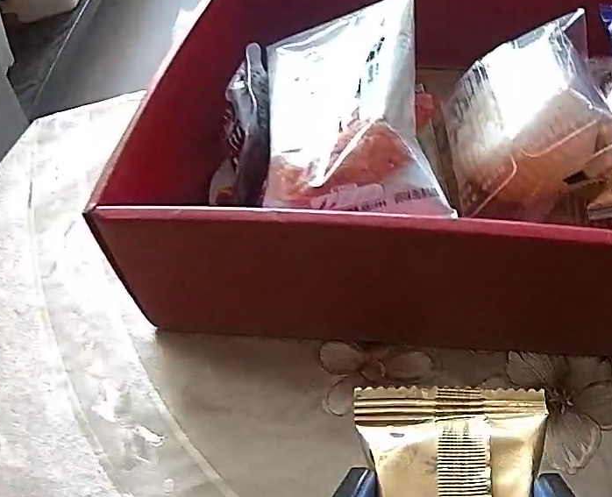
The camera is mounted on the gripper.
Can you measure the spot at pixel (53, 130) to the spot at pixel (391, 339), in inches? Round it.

About 9in.

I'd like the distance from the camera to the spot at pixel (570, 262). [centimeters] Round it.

It's about 18cm away.

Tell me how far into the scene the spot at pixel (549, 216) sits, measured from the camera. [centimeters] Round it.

Roughly 22cm from the viewpoint.

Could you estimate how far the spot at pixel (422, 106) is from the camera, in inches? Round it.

10in, roughly.

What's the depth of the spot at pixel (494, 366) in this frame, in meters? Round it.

Approximately 0.22m.

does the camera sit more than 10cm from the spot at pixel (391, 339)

yes

